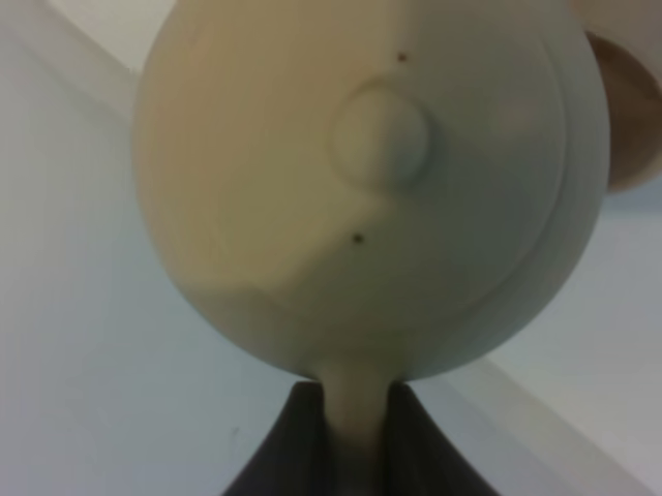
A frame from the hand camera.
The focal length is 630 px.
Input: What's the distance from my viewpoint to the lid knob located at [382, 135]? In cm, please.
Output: 9.8 centimetres
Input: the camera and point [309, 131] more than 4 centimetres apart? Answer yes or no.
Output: Yes
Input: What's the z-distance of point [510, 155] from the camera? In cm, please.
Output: 10.3 centimetres
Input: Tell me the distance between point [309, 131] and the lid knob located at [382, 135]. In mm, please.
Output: 12 millimetres
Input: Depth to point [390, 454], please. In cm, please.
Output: 10.6 centimetres
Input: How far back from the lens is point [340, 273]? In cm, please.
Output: 10.4 centimetres
